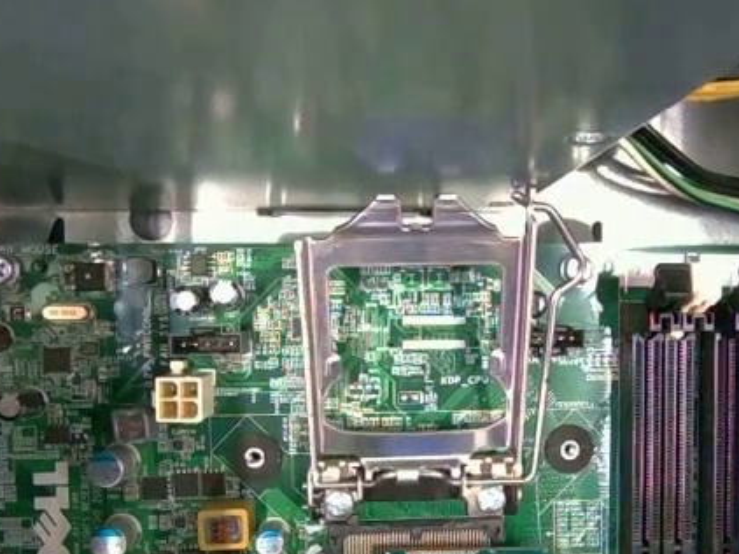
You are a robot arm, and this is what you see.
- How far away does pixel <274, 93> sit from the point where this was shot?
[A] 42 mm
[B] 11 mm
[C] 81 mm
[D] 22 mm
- C
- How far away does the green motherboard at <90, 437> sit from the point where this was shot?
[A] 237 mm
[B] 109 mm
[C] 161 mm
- C
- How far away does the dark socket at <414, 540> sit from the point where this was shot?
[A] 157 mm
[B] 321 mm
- A
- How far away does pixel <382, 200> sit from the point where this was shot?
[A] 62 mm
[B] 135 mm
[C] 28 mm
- B
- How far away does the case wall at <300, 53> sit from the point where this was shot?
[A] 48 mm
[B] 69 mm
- B
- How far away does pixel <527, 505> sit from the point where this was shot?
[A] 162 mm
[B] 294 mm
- A
